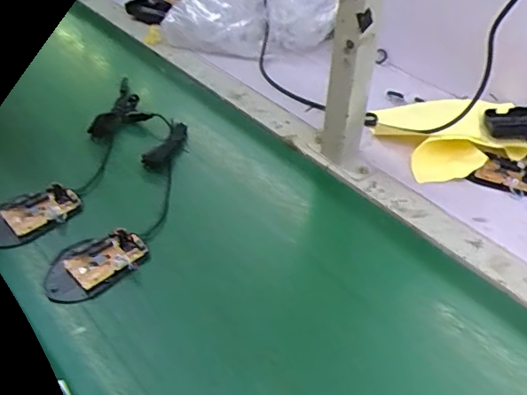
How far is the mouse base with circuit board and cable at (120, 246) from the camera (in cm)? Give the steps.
Edge pixels: (185, 124), (57, 303)
True size: about 27.3 cm
Apparent size = sqrt((185 - 57)^2 + (303 - 124)^2) = 220 px
Focal length: about 530 px
Distance from the camera = focal length * true size / apparent size = 530 * 27.3 / 220 = 65.8 cm
